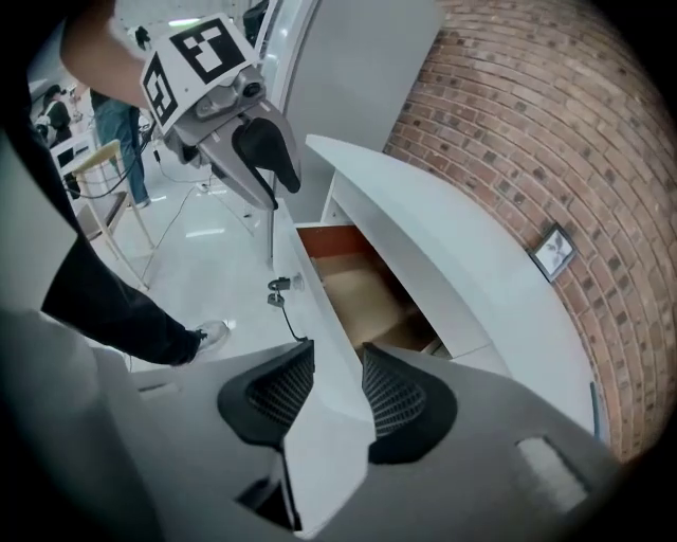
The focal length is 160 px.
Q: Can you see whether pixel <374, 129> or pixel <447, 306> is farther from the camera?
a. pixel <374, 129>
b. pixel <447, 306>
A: a
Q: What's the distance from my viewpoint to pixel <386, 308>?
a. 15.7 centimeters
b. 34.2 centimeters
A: b
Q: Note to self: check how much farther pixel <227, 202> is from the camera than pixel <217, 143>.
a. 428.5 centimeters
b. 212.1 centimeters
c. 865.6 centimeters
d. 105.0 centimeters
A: d
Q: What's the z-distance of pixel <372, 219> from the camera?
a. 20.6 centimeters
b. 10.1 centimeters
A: a
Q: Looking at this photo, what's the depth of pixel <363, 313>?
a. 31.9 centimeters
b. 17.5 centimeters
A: a
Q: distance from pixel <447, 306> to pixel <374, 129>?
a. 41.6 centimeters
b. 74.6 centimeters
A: b
